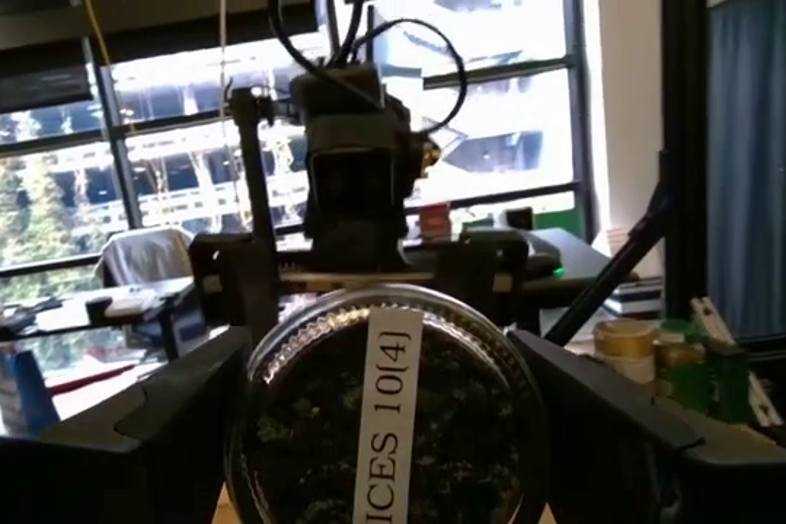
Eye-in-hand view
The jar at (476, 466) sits 36 mm from the gripper's fingertips.
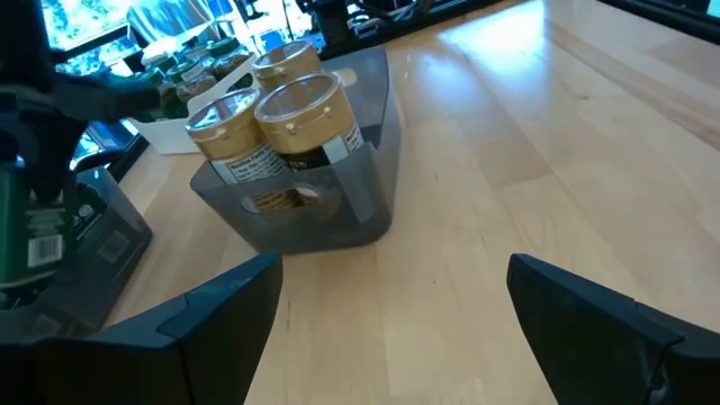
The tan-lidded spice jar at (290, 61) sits 241 mm from the gripper's fingertips.
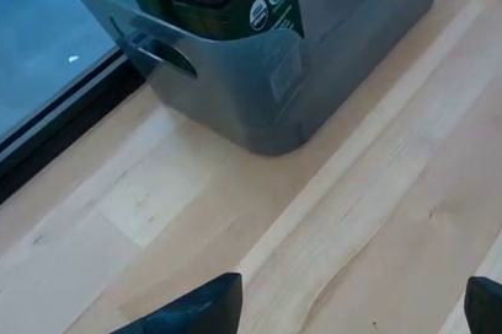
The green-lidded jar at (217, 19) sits 133 mm from the gripper's fingertips.
